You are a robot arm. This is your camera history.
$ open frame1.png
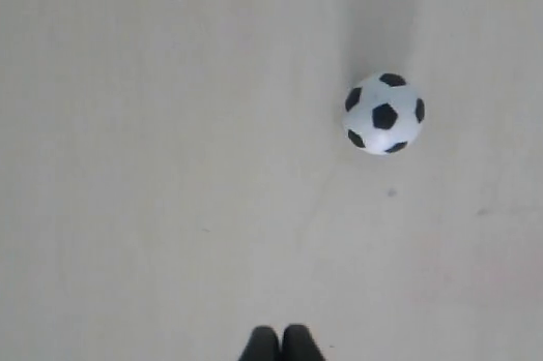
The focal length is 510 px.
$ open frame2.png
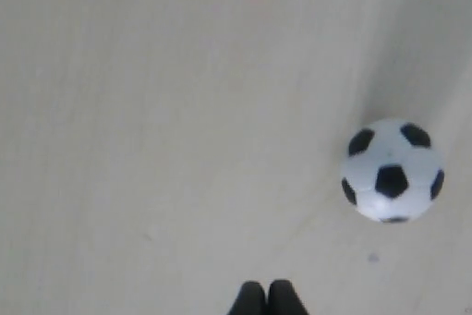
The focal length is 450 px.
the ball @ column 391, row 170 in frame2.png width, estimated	3.1 centimeters
